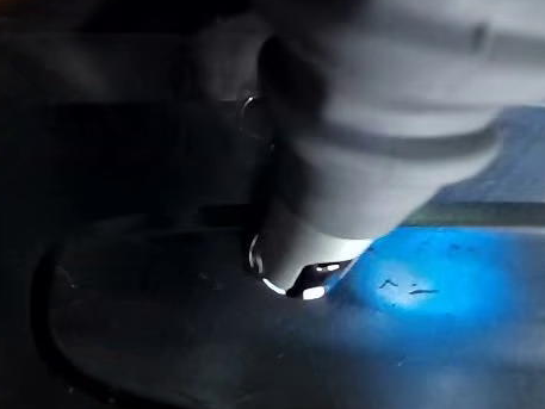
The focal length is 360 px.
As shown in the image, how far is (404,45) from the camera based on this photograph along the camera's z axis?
0.337ft

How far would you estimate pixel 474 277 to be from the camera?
125mm

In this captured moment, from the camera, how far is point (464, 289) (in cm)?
12.5

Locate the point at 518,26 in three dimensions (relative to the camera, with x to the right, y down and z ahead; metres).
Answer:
(0.064, -0.047, 0.099)

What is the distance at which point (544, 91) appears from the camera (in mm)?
114

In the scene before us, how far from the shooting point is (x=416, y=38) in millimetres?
101

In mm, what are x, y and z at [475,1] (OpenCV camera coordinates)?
(51, -51, 94)

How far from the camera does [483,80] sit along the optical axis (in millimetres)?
110

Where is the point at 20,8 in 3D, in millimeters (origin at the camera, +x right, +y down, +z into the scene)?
(-151, -118, 205)

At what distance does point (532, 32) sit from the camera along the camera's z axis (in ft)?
0.33

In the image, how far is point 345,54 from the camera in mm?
109

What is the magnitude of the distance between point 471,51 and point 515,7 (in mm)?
13

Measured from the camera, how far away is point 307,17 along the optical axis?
103mm
